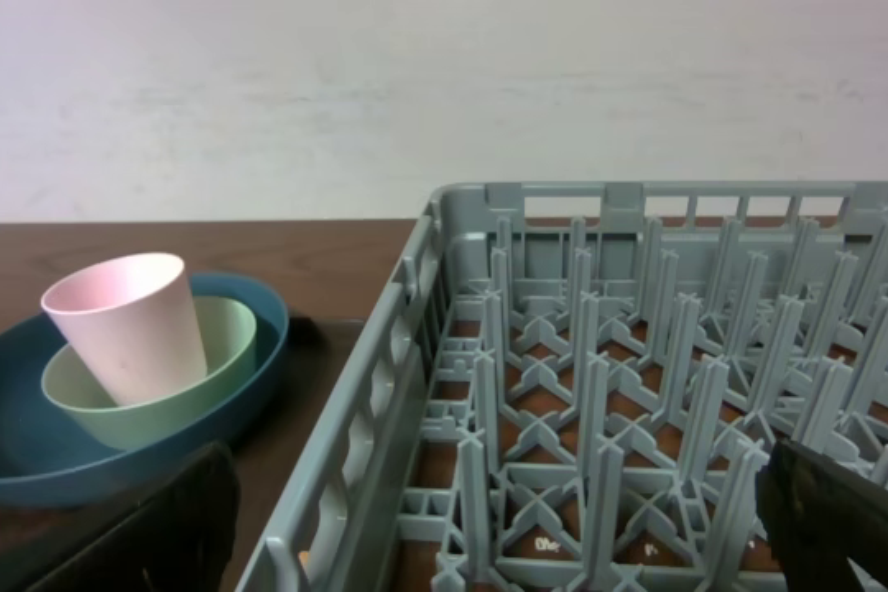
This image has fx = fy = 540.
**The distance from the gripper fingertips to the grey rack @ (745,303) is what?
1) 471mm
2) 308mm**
2) 308mm

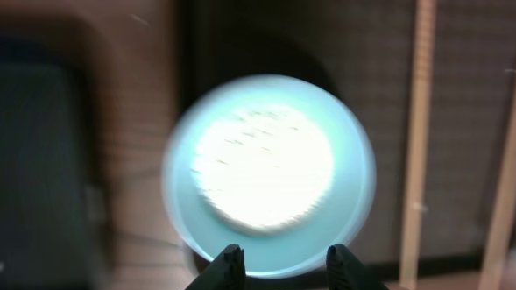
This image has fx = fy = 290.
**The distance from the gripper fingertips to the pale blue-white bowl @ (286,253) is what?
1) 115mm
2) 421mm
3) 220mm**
1) 115mm

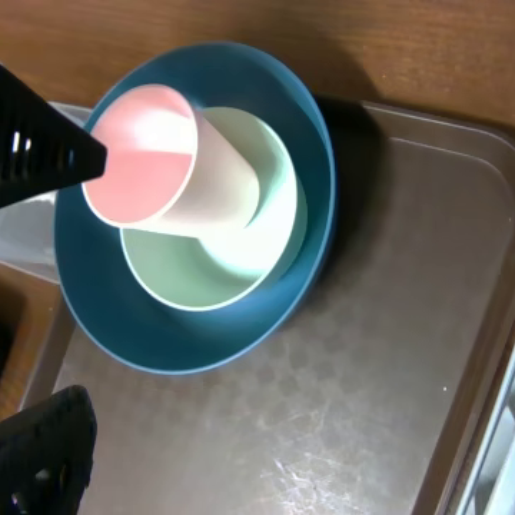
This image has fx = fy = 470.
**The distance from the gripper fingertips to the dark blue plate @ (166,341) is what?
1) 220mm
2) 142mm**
1) 220mm

